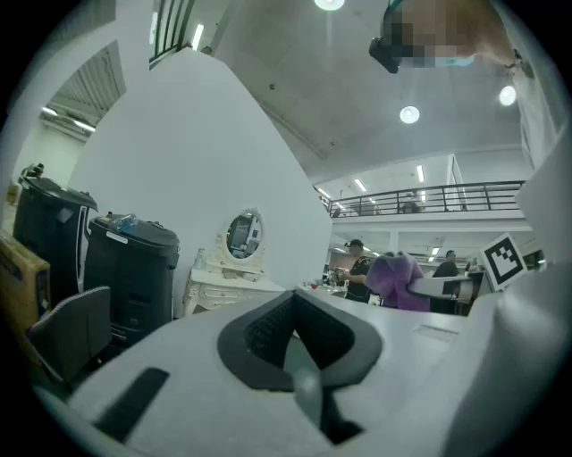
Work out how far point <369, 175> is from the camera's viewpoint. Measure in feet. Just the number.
16.3
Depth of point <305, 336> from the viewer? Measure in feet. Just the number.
0.3
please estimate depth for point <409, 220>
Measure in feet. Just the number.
9.1
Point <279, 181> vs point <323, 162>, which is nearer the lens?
point <279, 181>
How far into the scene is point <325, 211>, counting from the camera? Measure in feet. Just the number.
8.8
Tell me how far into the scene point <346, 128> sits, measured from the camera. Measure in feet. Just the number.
13.0
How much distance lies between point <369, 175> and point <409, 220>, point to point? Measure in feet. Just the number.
9.8
